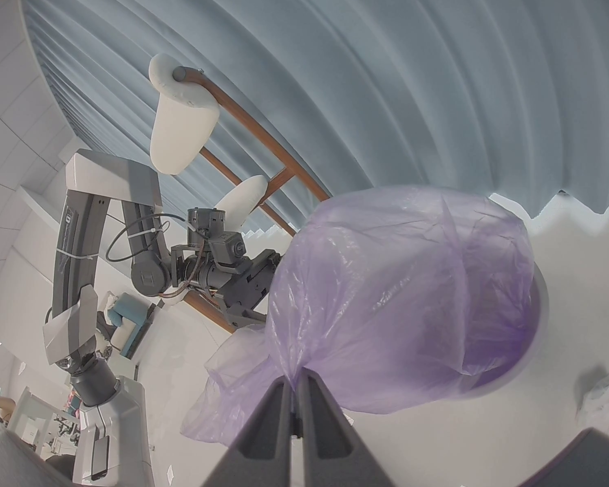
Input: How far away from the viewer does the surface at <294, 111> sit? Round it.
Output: The surface at <294, 111> appears at a camera distance of 0.55 m.
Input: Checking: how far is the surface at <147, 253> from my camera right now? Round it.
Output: In camera coordinates, the surface at <147, 253> has a depth of 0.25 m.
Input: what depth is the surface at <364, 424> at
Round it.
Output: The surface at <364, 424> sits 0.35 m from the camera.
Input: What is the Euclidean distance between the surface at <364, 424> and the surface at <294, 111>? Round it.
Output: The Euclidean distance from the surface at <364, 424> to the surface at <294, 111> measures 0.80 m.
